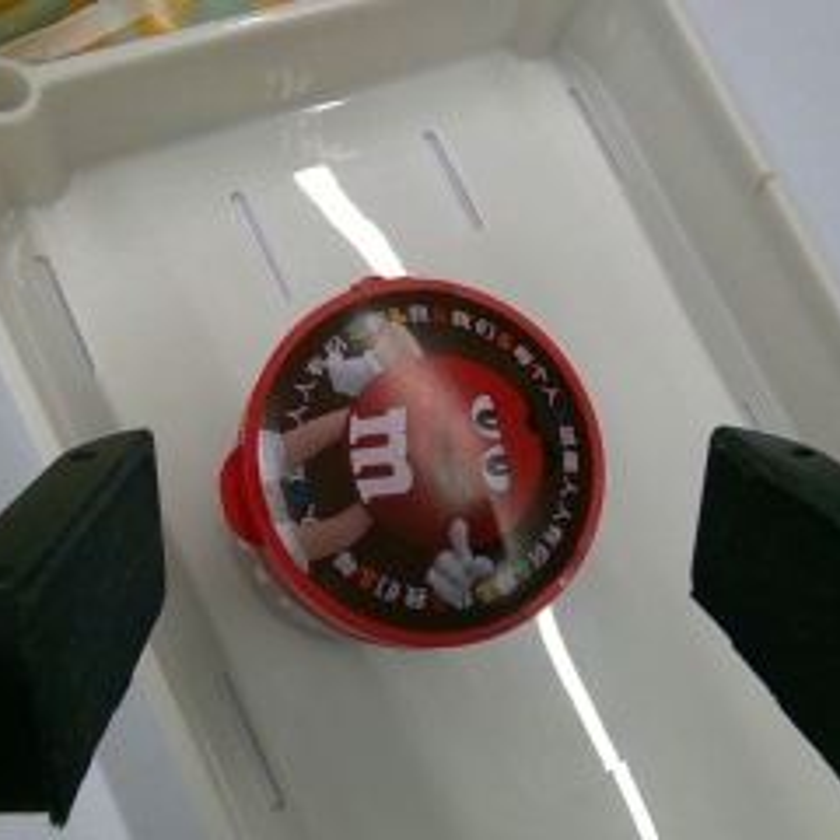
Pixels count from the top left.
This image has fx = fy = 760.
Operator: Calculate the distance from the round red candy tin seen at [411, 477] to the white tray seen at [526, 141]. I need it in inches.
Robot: 6.2 in
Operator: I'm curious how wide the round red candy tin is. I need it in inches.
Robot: 2.5 in
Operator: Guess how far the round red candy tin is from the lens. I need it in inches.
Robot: 5.0 in
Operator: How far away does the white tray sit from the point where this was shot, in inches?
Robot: 9.5 in
